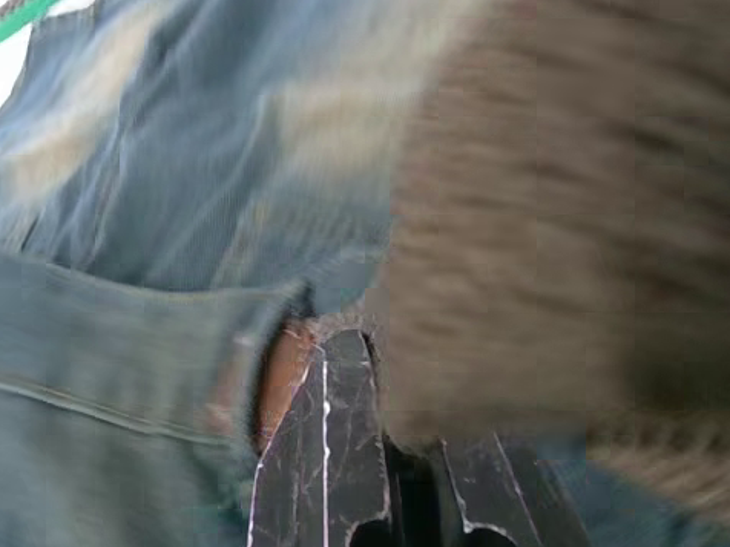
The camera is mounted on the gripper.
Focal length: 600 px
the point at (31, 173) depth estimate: 33 cm.
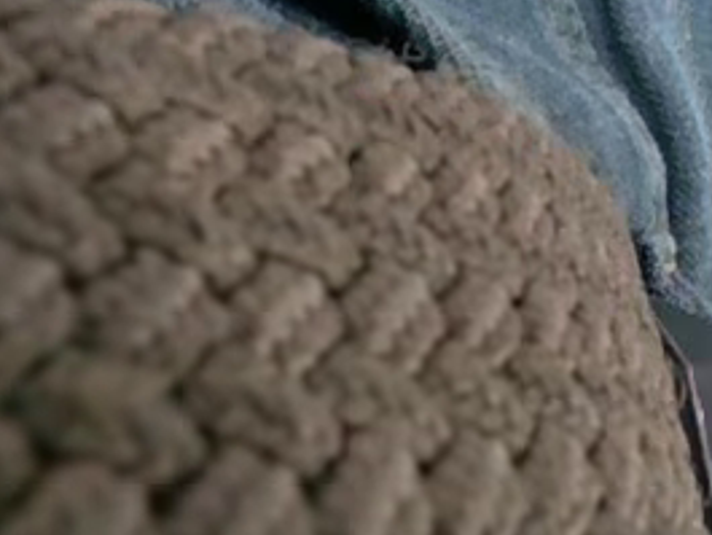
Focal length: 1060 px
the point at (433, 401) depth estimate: 6 cm.
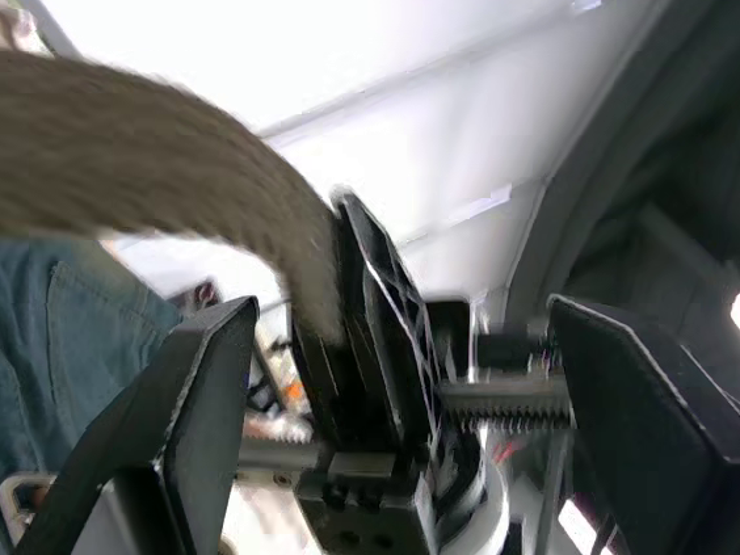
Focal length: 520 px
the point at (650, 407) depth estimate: 7 cm.
